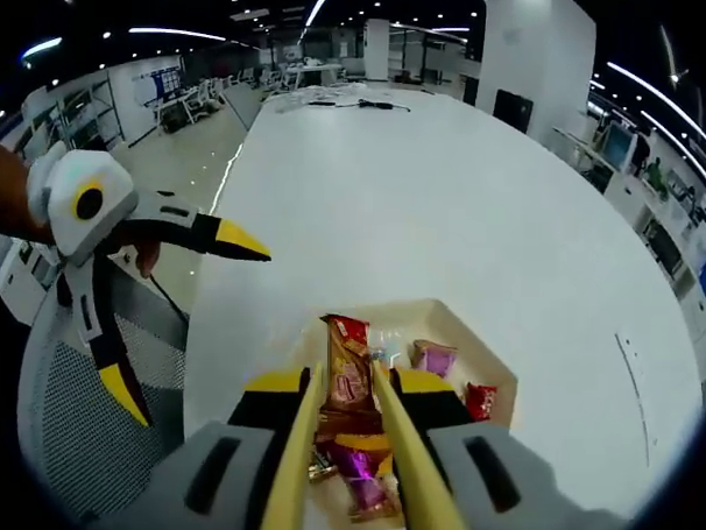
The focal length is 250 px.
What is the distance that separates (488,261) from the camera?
11.77 inches

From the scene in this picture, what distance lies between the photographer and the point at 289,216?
14.06 inches

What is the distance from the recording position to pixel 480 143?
0.618m

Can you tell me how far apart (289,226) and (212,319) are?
0.168 metres

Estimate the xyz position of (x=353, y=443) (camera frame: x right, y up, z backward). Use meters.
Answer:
(0.001, -0.128, -0.142)

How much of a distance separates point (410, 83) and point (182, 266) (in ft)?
19.407

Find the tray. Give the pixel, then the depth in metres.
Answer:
(489, 359), 0.183 metres

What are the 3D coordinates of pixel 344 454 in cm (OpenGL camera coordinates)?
(-0.6, -14.0, -14.1)

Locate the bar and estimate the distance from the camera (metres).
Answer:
[348, 365], 0.135 metres

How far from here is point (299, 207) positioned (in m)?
0.371

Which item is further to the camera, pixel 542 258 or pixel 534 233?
pixel 534 233

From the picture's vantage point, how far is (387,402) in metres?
0.079

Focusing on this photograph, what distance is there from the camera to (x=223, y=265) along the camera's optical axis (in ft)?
0.959

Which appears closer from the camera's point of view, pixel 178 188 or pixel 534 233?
pixel 534 233

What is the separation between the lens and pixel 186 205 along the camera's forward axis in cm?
16.1

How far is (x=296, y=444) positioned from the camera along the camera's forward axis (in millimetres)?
52

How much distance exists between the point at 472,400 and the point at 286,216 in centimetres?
33.6

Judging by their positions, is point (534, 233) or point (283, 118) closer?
point (534, 233)

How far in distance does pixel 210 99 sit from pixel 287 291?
596.6 cm
